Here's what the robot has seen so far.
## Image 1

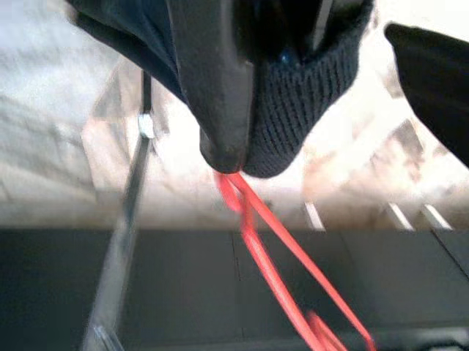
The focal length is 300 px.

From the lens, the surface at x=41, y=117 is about 880mm away.
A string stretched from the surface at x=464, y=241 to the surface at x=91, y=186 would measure 1135mm.
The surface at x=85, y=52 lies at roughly 760mm from the camera.
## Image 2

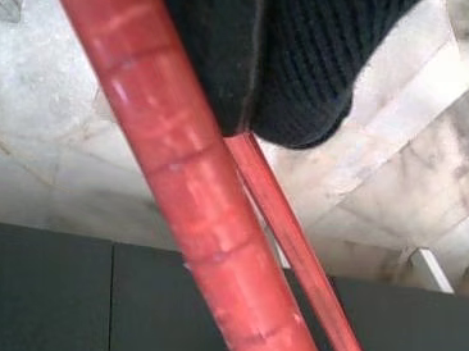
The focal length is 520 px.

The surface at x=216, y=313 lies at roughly 67mm from the camera.
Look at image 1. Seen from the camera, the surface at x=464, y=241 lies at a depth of 857mm.
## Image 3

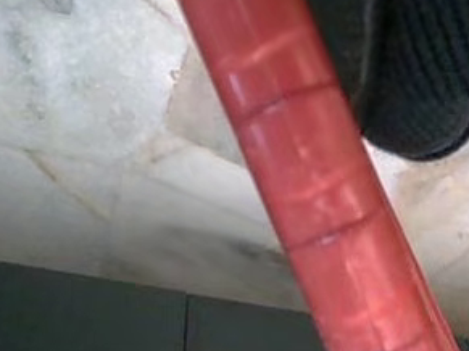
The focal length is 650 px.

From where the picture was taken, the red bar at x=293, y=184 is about 62mm away.
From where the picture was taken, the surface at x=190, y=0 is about 63mm away.
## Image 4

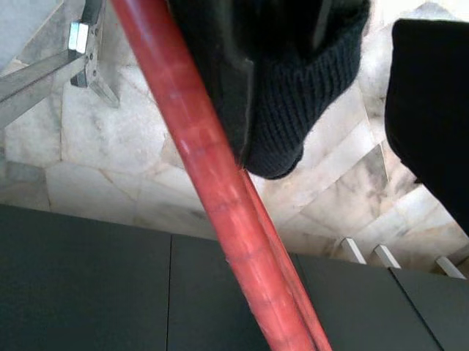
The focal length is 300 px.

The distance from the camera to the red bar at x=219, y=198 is 61mm.
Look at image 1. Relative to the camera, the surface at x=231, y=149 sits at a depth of 72mm.
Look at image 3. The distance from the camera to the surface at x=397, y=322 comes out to 64mm.
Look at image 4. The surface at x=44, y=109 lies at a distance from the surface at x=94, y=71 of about 203mm.
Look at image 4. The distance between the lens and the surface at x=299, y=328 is 73mm.
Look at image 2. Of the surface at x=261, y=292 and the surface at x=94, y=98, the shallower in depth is the surface at x=261, y=292.
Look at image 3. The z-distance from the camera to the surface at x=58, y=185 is 856mm.
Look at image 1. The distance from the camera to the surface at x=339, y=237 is 851mm.
